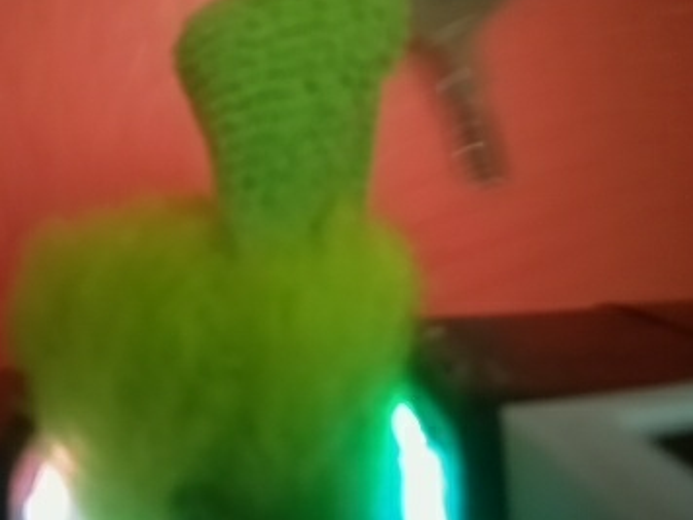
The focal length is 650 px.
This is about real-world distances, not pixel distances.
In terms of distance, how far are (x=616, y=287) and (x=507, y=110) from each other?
47 mm

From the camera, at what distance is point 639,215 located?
15.6cm

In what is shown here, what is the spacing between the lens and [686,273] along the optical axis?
0.525 ft

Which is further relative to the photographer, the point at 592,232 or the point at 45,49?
the point at 592,232

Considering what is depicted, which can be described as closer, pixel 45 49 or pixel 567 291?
pixel 45 49

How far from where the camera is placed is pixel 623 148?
153 millimetres

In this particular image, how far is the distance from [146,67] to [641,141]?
4.41 inches

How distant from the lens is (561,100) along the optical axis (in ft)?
0.485

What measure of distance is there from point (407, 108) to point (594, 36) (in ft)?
0.157

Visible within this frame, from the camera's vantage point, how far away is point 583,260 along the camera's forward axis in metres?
0.152

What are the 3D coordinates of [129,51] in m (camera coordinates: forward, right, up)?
(0.120, -0.043, 0.041)

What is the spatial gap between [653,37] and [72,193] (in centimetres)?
13.4

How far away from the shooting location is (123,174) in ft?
0.401

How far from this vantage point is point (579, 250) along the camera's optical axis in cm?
15.2

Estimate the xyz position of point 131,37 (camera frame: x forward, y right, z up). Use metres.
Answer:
(0.120, -0.042, 0.044)

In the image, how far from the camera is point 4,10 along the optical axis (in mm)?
112
